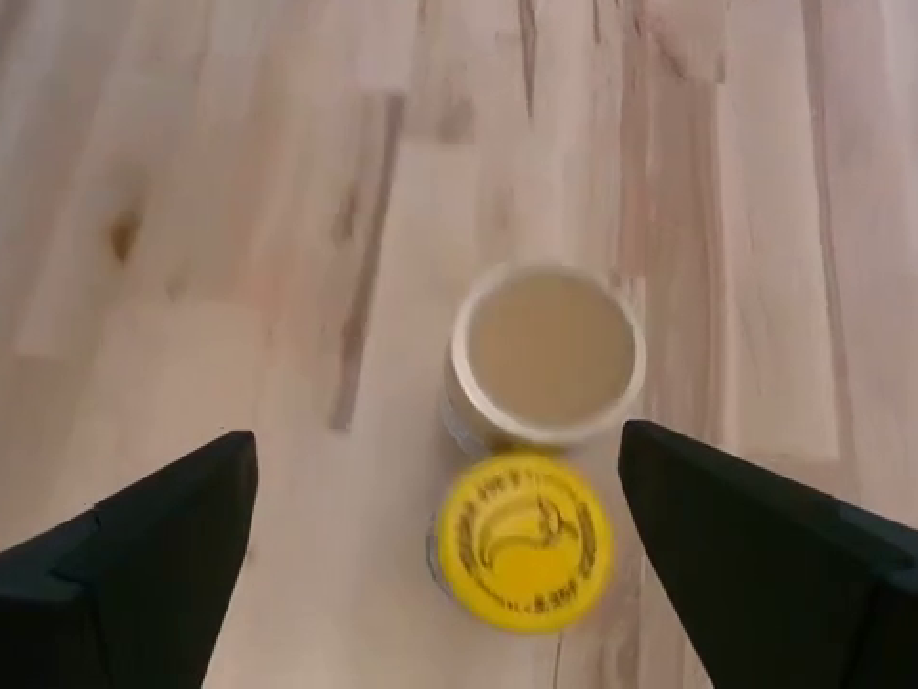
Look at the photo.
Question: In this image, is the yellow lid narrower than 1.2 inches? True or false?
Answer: False

